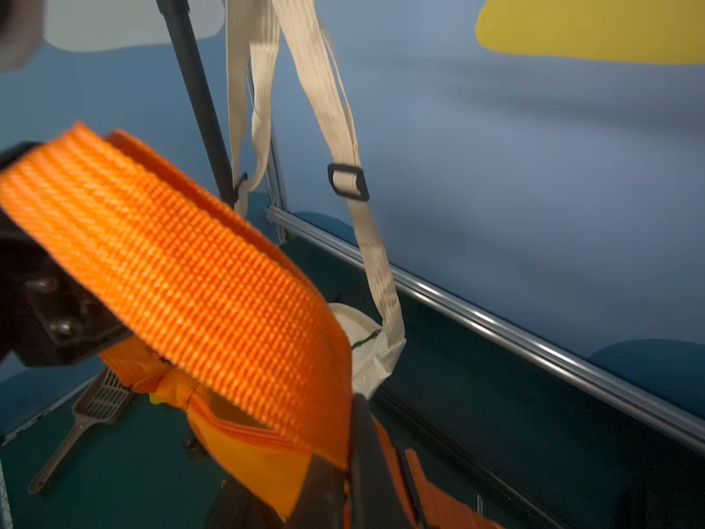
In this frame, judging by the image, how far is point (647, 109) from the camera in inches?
13.67

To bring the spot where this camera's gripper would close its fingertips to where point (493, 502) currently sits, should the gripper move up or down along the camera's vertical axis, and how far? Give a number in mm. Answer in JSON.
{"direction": "down", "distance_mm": 279}

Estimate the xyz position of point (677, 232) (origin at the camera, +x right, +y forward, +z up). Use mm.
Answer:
(397, 385, 36)

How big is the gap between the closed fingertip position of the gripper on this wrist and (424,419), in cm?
50.1

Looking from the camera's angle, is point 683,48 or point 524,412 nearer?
point 683,48

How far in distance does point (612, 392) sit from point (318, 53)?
0.619 m

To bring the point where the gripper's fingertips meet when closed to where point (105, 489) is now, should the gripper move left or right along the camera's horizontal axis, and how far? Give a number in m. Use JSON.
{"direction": "left", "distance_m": 0.396}

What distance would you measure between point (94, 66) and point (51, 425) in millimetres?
610

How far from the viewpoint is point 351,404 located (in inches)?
3.45

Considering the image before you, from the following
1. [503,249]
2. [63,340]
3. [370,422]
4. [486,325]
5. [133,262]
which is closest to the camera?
[133,262]

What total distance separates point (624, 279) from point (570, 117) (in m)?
0.228

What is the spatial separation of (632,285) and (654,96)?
23.2 cm

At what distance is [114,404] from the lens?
0.546 metres

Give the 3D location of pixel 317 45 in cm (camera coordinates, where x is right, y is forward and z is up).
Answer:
(-2.2, 17.4, 12.3)

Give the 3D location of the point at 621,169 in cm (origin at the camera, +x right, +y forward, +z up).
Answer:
(33.6, 38.7, 11.1)

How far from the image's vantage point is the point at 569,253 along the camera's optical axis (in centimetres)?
47.1

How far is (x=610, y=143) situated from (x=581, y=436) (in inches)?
17.19

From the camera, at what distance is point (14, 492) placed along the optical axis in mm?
456

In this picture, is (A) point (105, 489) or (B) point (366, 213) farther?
(A) point (105, 489)

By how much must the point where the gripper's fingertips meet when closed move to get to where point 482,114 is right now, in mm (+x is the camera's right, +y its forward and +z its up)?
(192, 348, 256)

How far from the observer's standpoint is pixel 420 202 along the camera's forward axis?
590 millimetres

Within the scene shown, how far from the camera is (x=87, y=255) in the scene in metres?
0.057

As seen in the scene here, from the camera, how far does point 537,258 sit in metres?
0.505

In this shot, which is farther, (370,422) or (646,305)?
(646,305)

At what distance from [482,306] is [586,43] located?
416mm

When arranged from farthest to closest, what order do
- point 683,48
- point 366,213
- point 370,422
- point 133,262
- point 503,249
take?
point 503,249 > point 683,48 > point 366,213 > point 370,422 > point 133,262

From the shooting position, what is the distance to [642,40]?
1.063ft
